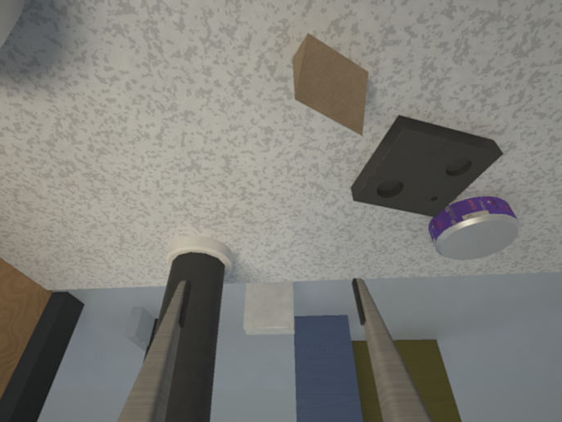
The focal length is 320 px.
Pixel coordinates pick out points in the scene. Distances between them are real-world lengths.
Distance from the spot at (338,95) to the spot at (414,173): 12 centimeters
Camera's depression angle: 40 deg
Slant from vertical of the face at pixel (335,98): 20 deg
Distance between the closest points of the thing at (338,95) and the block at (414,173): 5 centimeters
